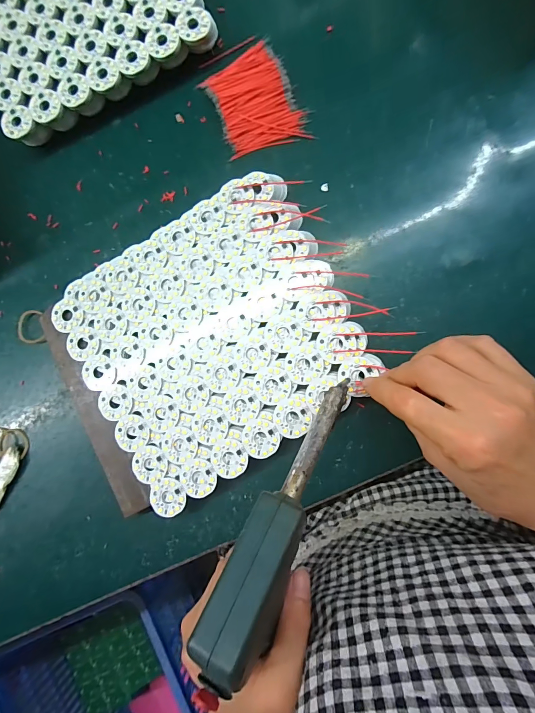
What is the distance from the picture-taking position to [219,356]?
289mm

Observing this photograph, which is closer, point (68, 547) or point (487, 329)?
point (487, 329)

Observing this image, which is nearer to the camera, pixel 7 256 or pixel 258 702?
pixel 258 702

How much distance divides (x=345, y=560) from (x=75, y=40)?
0.508 meters

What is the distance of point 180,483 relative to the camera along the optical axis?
28.5cm

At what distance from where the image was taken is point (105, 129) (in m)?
0.338

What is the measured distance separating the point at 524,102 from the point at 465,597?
0.374 m

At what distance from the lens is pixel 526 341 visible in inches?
10.89

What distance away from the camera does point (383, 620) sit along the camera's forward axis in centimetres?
18.9

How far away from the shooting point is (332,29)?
0.312 metres

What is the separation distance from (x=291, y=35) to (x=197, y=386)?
0.338m

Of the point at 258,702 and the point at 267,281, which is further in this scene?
the point at 267,281

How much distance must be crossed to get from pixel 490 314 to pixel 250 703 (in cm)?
31.2

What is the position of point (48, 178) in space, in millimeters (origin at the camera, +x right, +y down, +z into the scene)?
(-221, -179, 344)

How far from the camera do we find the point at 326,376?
27.5cm

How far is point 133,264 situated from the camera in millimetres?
305

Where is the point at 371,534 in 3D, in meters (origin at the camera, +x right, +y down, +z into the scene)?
(0.089, 0.153, 0.293)

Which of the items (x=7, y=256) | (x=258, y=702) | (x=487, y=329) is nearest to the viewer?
(x=258, y=702)

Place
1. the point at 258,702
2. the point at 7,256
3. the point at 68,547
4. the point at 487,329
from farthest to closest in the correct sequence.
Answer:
the point at 7,256 → the point at 68,547 → the point at 487,329 → the point at 258,702

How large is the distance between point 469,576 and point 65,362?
341 mm

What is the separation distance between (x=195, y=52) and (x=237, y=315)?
26.2 centimetres

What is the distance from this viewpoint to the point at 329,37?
1.023ft

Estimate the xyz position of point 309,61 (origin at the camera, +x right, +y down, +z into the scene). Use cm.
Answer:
(3.9, -27.2, 31.4)
